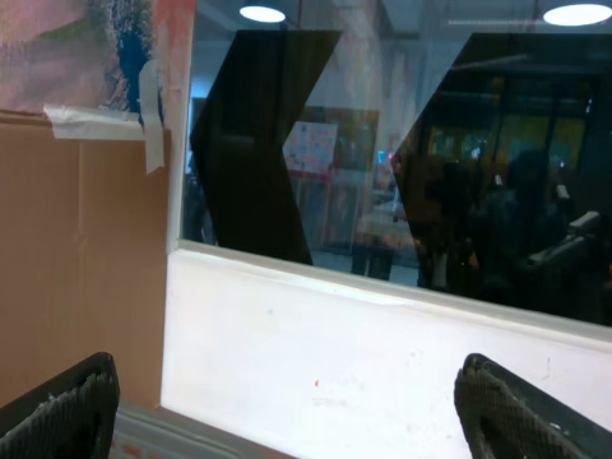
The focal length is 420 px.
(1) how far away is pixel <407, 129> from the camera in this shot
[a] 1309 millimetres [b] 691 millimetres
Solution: b
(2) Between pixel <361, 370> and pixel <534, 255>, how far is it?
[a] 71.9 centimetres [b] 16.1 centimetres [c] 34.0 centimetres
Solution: c
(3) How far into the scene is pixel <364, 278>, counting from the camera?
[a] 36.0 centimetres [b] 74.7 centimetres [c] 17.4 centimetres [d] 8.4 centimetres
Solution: b
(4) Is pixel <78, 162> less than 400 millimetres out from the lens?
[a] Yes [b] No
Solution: b
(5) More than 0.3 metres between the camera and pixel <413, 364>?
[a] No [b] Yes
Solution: b
